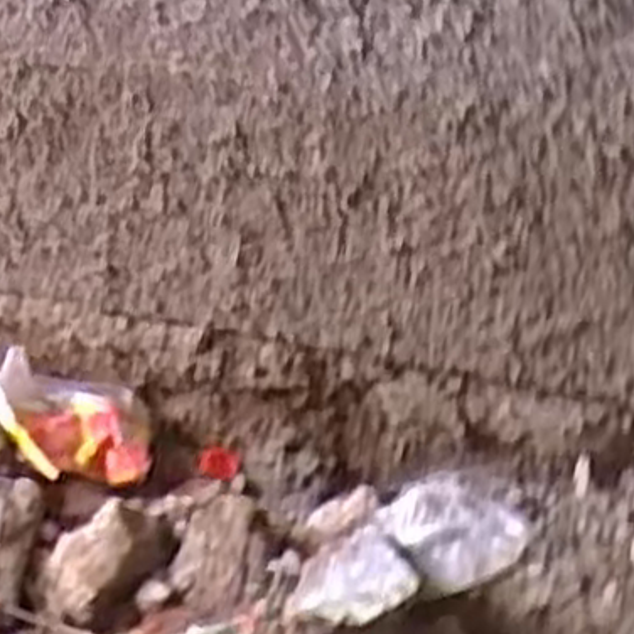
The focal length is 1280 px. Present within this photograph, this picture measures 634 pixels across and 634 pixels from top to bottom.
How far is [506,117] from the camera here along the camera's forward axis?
30.38 inches

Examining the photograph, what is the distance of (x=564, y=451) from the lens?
920 mm

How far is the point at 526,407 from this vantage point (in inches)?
35.82

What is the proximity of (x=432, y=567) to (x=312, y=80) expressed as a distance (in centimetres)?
33.4

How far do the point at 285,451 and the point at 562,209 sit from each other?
0.33 m

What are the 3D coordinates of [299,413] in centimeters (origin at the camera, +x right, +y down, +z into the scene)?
(-1.4, 7.2, 98.4)

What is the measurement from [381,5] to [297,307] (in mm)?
249

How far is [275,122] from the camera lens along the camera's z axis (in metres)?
0.82

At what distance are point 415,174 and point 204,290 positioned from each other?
19.7 cm

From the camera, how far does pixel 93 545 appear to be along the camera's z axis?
88.0cm

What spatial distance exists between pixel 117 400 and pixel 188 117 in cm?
27.8

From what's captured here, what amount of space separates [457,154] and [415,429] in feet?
0.81

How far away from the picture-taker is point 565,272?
2.716 ft

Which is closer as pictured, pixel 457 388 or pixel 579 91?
pixel 579 91

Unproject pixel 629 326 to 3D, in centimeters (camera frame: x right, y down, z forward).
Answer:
(19.8, 0.5, 83.8)

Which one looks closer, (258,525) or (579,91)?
(579,91)

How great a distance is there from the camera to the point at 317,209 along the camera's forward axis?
33.54 inches

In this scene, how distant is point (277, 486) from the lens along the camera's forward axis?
1.02 m

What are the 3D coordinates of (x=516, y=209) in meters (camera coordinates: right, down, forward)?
(0.124, -0.067, 0.809)

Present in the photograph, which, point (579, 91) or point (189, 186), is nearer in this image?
point (579, 91)

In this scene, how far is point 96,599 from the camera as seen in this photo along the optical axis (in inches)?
34.03
